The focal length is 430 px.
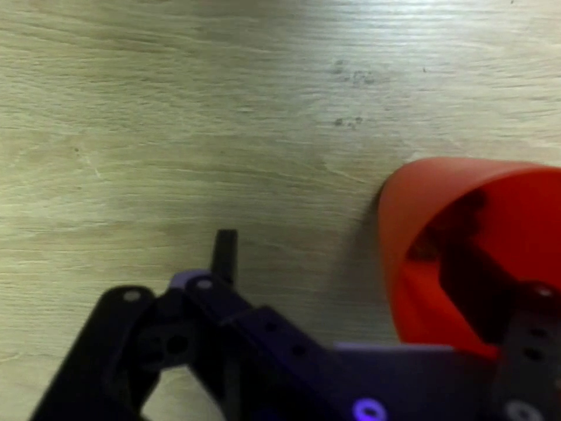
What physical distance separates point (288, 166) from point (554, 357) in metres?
0.190

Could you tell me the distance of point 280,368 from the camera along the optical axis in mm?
82

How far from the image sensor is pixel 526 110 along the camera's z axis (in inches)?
9.78

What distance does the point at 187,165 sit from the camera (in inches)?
10.55

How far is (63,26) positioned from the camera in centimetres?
25.3

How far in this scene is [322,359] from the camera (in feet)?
0.274

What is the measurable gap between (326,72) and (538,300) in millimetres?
173

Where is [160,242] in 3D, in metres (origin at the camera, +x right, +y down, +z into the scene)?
(-0.081, 0.021, 0.282)

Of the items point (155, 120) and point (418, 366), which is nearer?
point (418, 366)

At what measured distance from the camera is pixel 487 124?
251 millimetres

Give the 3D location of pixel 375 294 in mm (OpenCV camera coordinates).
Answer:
(61, 54, 281)

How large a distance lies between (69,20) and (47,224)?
0.133 meters

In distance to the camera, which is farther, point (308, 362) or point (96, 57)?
point (96, 57)

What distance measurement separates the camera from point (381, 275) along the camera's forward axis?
0.910ft

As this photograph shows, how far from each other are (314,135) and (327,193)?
3.6 cm

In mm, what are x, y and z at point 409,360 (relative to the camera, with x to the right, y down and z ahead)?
(28, 33, 95)

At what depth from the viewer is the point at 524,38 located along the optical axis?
9.45 inches

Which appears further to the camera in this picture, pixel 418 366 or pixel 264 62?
pixel 264 62

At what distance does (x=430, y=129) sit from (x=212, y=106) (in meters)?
0.129

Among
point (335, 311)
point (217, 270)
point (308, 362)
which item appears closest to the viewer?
point (308, 362)

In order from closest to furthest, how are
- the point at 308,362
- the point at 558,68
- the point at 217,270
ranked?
the point at 308,362 < the point at 217,270 < the point at 558,68

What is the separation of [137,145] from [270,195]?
0.090m

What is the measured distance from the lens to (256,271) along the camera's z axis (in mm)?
282
